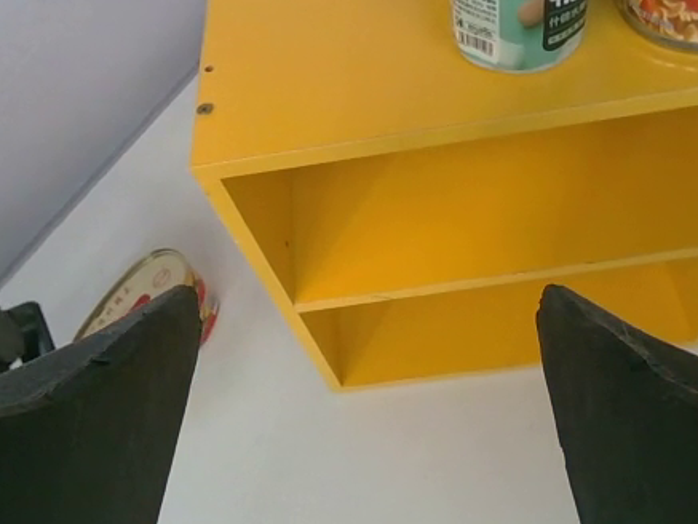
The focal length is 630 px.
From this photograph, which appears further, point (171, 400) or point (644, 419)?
point (171, 400)

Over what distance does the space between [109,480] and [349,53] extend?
27.0 centimetres

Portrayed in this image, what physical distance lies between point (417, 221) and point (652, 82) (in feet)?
0.674

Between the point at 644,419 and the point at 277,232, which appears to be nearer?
the point at 644,419

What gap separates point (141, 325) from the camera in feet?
0.381

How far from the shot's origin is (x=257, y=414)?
60.8 cm

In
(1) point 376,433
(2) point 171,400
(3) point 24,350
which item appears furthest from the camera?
(1) point 376,433

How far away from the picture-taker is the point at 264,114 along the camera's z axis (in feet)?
1.032

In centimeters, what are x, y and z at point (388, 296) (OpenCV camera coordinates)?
(2.8, 2.3, 43.8)

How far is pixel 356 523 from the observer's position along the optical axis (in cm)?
54.3

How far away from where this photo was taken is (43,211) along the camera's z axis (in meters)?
0.828

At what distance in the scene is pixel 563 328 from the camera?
0.430 feet

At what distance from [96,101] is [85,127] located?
1.45 inches

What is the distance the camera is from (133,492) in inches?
4.37

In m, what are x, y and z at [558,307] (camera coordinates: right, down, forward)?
(0.045, 0.010, 0.134)

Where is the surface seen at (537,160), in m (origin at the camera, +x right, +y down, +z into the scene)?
(0.144, -0.077, 0.465)

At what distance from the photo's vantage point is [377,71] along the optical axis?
0.316 meters

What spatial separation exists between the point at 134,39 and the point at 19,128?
19.3 cm

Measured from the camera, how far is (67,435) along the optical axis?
0.287ft

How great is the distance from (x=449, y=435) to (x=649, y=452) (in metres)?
0.492

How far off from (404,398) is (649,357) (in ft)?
1.655

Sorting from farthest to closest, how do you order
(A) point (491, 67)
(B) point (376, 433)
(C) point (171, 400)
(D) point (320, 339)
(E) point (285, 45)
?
(B) point (376, 433)
(D) point (320, 339)
(E) point (285, 45)
(A) point (491, 67)
(C) point (171, 400)

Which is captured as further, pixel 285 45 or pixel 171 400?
pixel 285 45
